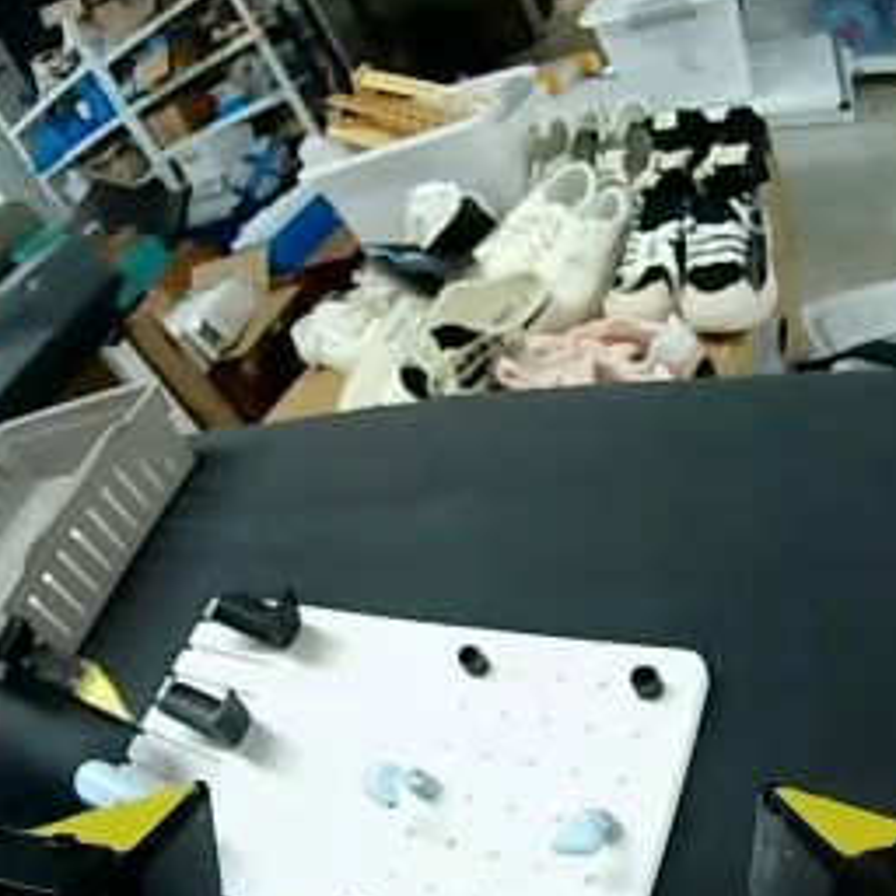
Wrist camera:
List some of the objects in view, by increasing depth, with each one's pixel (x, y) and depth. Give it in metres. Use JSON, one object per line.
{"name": "black clamp", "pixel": [257, 617], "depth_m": 0.375}
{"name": "black sneaker", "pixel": [726, 278], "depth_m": 0.784}
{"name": "white sneaker", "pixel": [470, 323], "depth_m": 0.825}
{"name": "white sneaker", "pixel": [579, 264], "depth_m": 0.916}
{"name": "white sneaker", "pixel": [540, 218], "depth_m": 0.955}
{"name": "white plastic bin", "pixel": [484, 155], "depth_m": 1.082}

